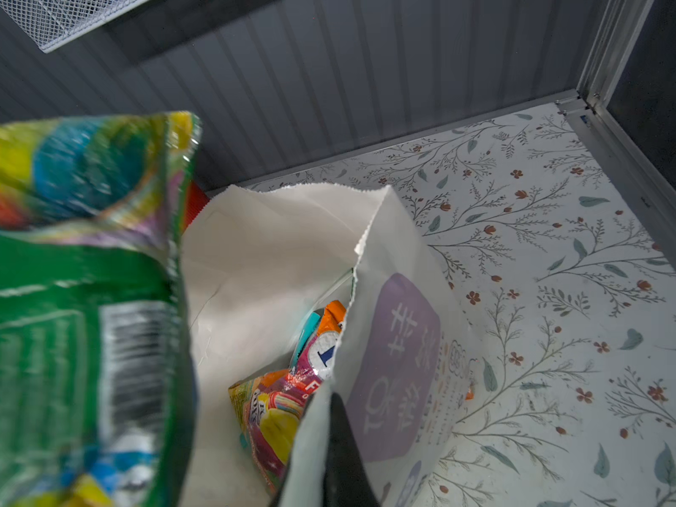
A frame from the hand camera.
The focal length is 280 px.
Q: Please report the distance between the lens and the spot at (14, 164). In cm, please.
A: 7.5 cm.
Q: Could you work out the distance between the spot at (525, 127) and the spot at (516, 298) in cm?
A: 30.1 cm.
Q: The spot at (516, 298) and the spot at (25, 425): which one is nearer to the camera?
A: The spot at (25, 425).
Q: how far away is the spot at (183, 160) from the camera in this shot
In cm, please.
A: 10.1 cm.
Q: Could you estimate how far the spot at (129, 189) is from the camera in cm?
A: 8.6 cm.
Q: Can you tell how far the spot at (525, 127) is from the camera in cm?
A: 49.8 cm.
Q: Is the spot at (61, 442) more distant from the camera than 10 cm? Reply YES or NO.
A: NO.
